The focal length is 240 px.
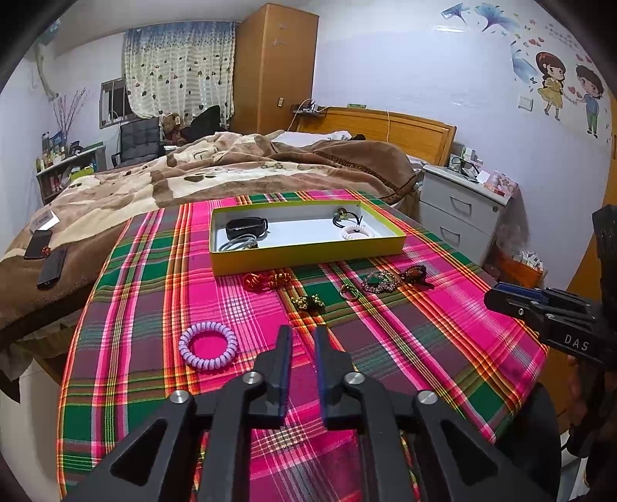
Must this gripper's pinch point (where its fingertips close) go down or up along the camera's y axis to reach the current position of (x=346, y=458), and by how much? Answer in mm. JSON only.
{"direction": "down", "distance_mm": 95}

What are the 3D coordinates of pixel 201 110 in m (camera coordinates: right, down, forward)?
(-1.174, -1.781, 2.025)

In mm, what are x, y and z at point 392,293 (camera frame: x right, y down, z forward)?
(107, 29, 277)

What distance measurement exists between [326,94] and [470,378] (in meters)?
2.297

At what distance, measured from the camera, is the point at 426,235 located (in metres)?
0.428

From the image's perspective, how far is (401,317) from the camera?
244 millimetres

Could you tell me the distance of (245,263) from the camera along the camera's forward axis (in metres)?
0.277

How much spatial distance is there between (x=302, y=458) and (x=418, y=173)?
3.730ft

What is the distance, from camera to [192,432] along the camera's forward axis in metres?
0.053

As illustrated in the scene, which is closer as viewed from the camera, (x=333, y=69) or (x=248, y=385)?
(x=248, y=385)

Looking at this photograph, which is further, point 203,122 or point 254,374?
point 203,122

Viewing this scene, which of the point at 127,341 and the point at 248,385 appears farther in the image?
the point at 127,341

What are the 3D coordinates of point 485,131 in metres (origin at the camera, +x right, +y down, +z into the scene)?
(1.012, -0.777, 0.873)

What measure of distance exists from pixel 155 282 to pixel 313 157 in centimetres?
105.5

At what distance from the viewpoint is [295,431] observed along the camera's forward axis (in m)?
0.140

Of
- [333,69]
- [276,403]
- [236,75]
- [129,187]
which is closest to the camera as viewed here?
[276,403]

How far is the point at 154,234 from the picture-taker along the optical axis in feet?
1.161

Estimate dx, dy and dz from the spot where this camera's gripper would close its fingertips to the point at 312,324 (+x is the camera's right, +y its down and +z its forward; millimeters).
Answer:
(6, 19, 98)

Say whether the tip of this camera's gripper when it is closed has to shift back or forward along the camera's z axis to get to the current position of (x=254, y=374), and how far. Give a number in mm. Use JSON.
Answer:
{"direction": "back", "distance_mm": 56}

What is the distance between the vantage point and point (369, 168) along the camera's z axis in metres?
0.980

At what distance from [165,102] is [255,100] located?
1.067 metres

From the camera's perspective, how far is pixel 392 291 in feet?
0.920

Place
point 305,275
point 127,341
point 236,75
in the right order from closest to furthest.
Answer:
point 127,341 < point 305,275 < point 236,75

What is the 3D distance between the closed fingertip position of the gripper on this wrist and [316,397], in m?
0.073

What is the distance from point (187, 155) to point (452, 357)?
57.86 inches

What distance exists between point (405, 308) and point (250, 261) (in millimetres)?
192

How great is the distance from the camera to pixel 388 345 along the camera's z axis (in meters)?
0.211
